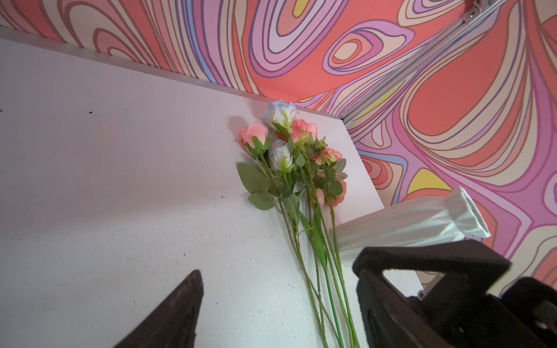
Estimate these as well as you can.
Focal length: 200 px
<question>How deep is the pink rose at (302, 128) relative to the fingertips, in the gripper's pointing direction? Use m. Return JSON.</question>
<answer>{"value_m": 0.392}</answer>
<question>Sideways, where's the white vase compared to the fingertips? Use m. Return JSON. Positive means right.</question>
<answer>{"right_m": 0.214}</answer>
<question>Gripper needs to go left or right to reach the pink rose at (302, 128)? Return JSON.</question>
<answer>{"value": "right"}</answer>
<question>how far ahead of the gripper tips is the white vase along its axis
Use m. Return JSON.</question>
<answer>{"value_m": 0.165}</answer>
